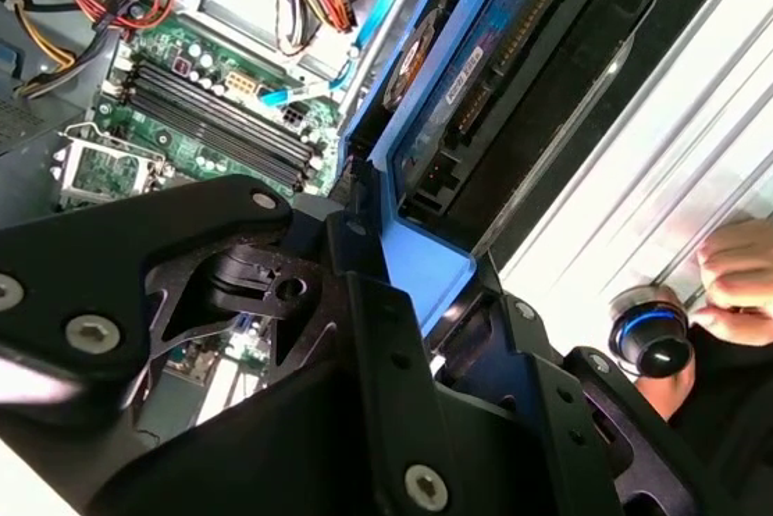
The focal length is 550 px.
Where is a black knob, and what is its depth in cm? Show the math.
Pixel: (649, 334)
Edges: (640, 285), (655, 377)
Apparent span = √((655 − 640)² + (377 − 285)²) = 93 px
Real span ≈ 7.8 cm
Depth = focal length × real span ÷ apparent span = 550 × 7.8 ÷ 93 = 46.1 cm
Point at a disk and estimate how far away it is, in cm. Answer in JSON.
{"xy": [487, 71], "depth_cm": 12.6}
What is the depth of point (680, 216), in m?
0.447
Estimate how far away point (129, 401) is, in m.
0.069
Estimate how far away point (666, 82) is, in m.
0.397
